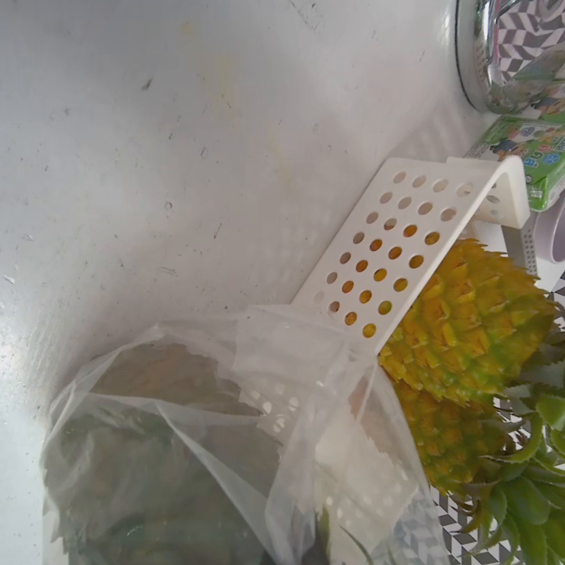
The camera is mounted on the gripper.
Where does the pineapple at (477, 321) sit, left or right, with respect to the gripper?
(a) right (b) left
a
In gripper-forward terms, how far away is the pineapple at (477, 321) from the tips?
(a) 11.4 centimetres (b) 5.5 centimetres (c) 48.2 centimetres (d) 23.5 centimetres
a
